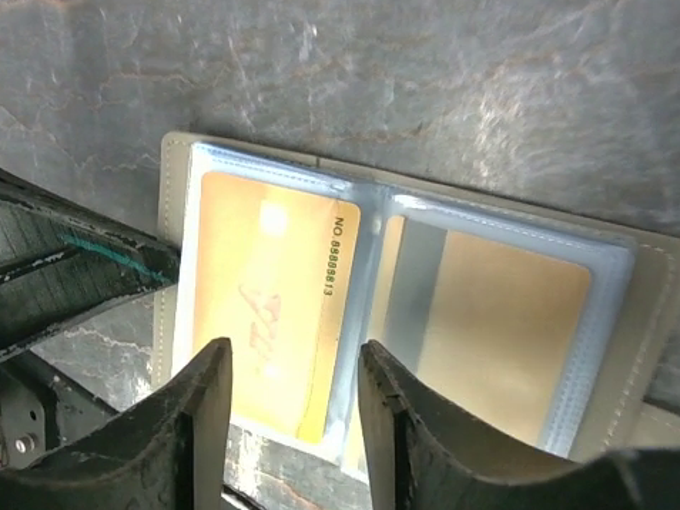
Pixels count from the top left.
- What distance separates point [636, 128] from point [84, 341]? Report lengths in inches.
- roughly 9.8 in
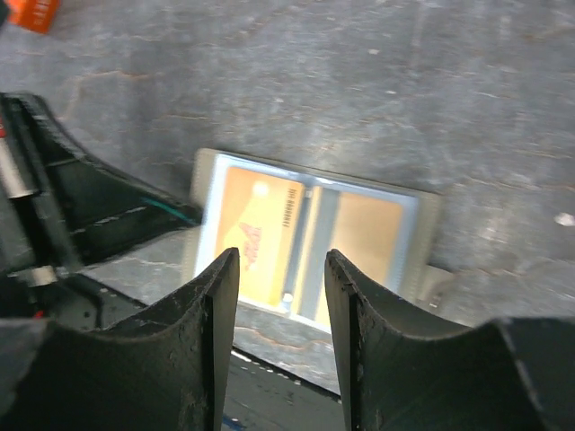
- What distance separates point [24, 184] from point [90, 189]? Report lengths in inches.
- roughly 1.3 in
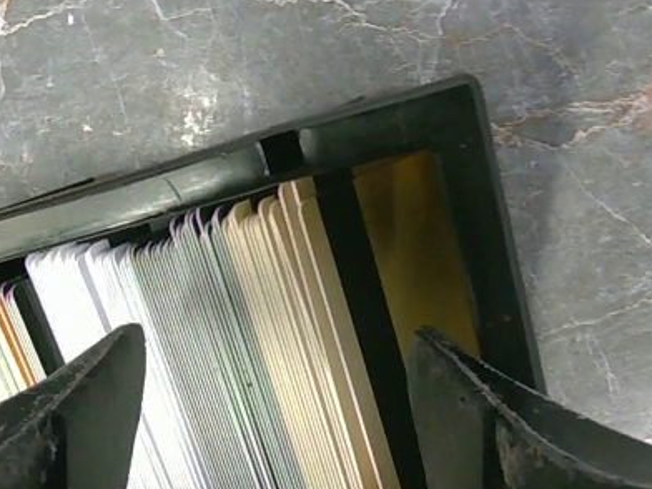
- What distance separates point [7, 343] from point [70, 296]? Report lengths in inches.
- roughly 1.0 in
